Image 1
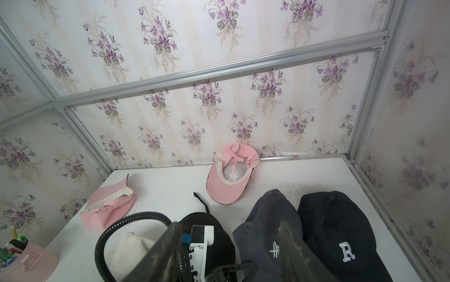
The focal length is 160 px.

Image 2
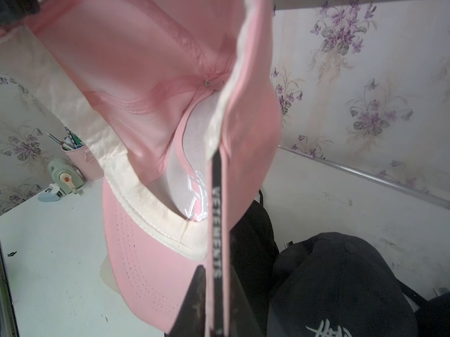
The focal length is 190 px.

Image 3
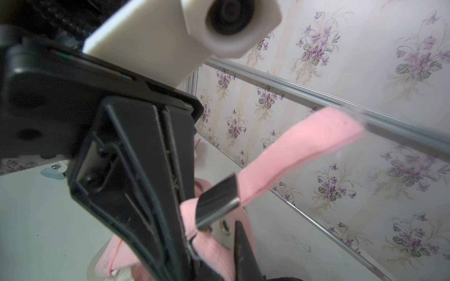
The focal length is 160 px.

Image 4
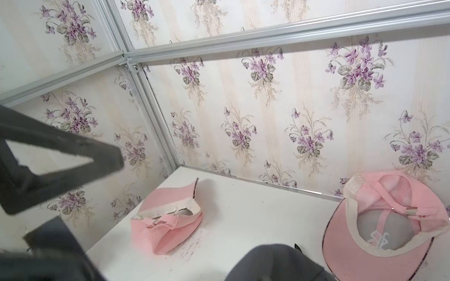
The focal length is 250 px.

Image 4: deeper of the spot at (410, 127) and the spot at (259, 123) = The spot at (259, 123).
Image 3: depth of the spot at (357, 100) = 45.2 centimetres.
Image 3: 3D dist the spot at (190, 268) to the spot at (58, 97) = 8.1 centimetres.
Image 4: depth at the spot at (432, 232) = 40.8 centimetres.
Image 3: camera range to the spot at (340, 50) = 45.2 centimetres.
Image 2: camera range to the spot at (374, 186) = 50.3 centimetres.
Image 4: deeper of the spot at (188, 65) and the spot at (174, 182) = The spot at (174, 182).
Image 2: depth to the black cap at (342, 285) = 26.9 centimetres.
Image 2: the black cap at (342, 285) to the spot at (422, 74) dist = 41.7 centimetres.
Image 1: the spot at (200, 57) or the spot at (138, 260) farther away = The spot at (200, 57).
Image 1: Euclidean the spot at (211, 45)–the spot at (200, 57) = 5.3 centimetres.
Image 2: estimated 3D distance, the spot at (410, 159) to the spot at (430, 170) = 4.1 centimetres.
